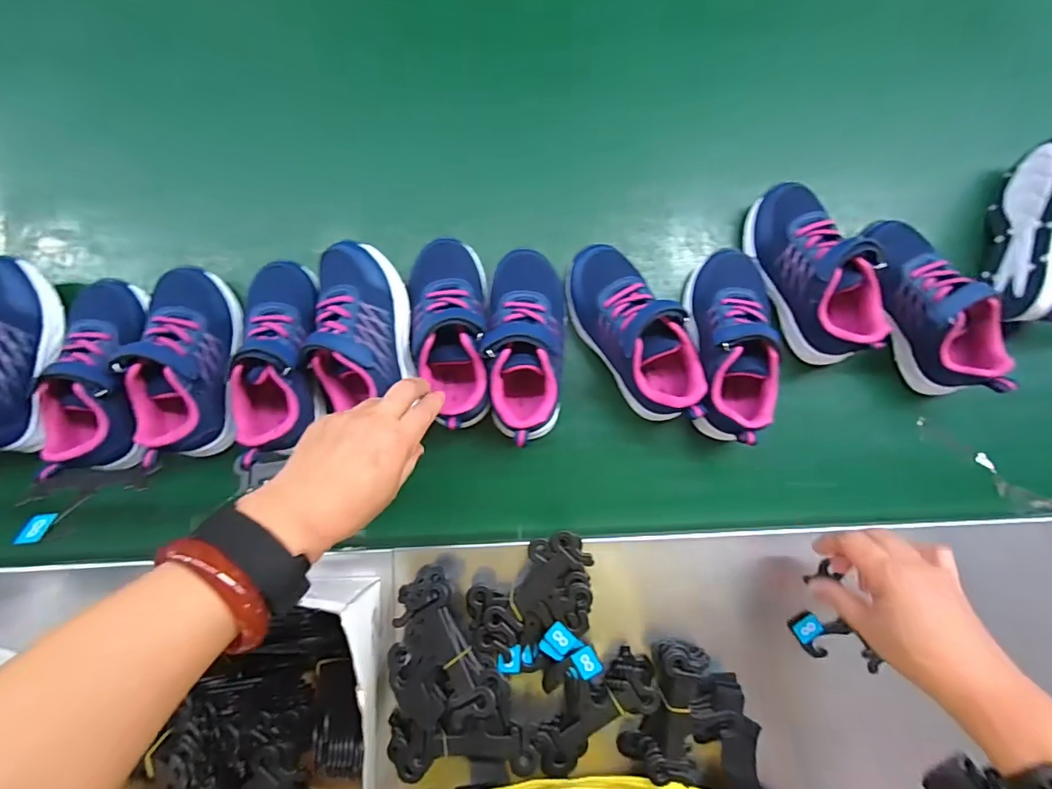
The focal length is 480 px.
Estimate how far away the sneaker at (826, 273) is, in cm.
43.3
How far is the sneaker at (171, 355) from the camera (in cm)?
42.0
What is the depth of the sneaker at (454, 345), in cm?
42.8
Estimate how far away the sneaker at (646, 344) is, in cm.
42.7
